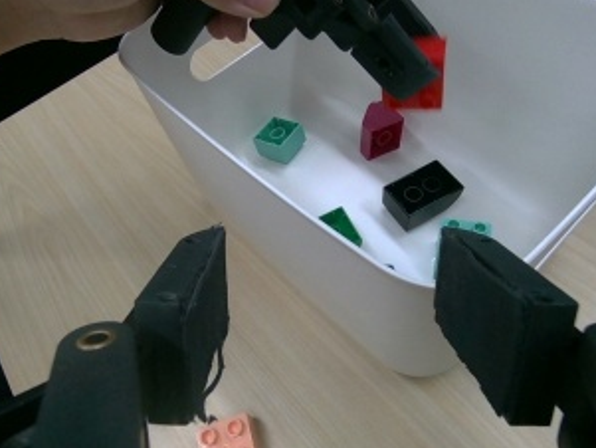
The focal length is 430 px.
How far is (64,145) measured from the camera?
442mm

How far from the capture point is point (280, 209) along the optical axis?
18.6 centimetres

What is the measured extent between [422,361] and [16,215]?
0.38 m

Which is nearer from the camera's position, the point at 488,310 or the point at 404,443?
the point at 488,310

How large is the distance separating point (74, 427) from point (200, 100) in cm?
30.5

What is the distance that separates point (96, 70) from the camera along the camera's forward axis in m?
0.51

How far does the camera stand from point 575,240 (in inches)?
11.83

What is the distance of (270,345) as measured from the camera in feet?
0.96

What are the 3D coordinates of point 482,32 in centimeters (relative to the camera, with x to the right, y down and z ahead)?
(11.4, -11.8, 26.7)

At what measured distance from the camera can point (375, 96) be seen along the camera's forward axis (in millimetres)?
373

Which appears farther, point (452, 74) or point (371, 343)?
point (452, 74)

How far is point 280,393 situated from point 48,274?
221mm

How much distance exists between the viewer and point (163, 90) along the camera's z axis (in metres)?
0.30

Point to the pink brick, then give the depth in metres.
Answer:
[228, 441], 0.245 metres

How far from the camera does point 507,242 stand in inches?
11.83

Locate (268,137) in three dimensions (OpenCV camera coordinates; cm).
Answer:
(-2.6, -7.5, 37.6)

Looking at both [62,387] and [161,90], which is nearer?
[62,387]

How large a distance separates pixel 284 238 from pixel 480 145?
7.34 inches
